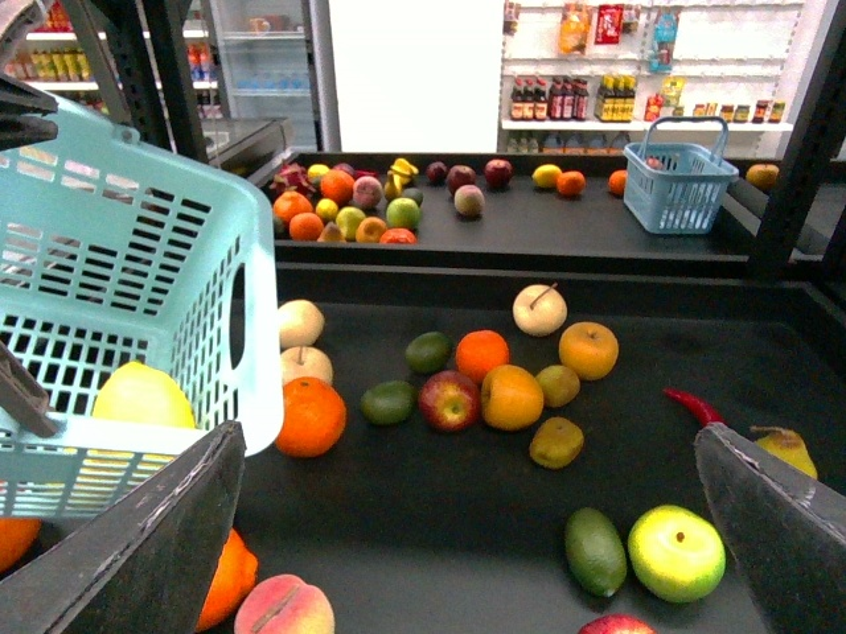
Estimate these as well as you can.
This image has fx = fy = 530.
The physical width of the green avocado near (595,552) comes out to 2 inches.
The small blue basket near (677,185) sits 50 inches from the camera.
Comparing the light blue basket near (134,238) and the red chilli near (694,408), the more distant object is the red chilli.
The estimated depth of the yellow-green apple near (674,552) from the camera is 19 inches.
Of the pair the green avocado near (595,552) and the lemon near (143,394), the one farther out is the green avocado.
